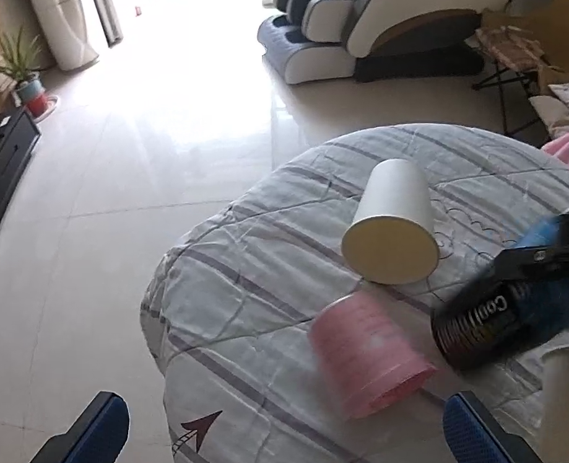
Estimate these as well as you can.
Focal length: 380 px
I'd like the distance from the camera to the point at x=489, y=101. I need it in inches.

Close to 66.6 in.

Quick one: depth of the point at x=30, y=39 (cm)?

It's roughly 177.7 cm from the lens.

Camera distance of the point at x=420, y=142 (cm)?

The depth is 39.6 cm.

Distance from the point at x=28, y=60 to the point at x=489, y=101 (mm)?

That's roughly 2503 mm.

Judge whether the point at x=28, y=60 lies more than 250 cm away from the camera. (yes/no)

no

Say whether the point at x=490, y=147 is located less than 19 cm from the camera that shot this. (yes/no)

no

